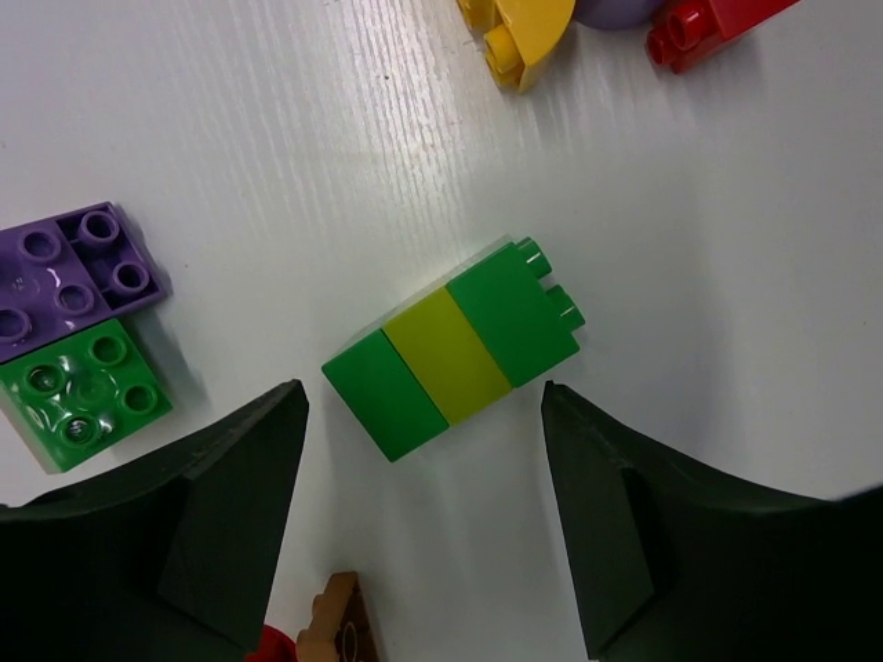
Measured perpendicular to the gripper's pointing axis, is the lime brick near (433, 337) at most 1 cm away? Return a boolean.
false
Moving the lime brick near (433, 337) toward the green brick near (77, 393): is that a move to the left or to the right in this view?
left
